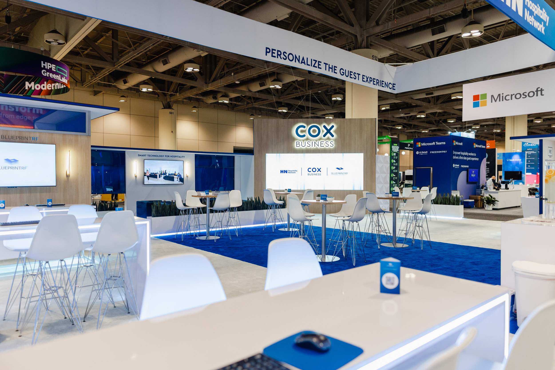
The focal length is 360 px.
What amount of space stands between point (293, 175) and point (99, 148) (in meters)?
6.03

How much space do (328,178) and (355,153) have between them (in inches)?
45.9

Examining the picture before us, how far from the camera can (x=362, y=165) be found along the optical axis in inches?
458

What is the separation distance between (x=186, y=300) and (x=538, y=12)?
4.13m

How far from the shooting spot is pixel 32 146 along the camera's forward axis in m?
6.17

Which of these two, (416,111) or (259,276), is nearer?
(259,276)

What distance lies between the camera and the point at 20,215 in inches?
165

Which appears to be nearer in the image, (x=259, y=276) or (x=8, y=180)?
(x=259, y=276)

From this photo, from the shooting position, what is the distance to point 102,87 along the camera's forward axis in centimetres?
1439

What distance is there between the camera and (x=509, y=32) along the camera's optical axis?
34.9 feet

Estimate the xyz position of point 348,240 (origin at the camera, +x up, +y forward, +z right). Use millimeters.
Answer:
(-1051, 6949, 1353)

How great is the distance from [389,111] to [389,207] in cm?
857

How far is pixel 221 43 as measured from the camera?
5.25 metres

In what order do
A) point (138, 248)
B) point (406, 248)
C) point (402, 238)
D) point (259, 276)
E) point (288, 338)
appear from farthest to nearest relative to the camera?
point (402, 238)
point (406, 248)
point (259, 276)
point (138, 248)
point (288, 338)

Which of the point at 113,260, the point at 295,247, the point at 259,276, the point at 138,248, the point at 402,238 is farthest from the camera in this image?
the point at 402,238

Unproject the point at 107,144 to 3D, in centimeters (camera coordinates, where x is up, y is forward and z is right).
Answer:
(167, 1501, -699)

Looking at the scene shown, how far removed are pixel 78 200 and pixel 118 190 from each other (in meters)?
5.04

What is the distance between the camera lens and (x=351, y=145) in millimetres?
11695

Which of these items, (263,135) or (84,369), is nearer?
(84,369)

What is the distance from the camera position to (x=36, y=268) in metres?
4.71

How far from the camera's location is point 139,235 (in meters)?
3.67

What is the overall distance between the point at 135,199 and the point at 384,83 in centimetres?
839

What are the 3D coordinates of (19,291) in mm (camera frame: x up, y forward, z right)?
(-1134, 3875, -2746)
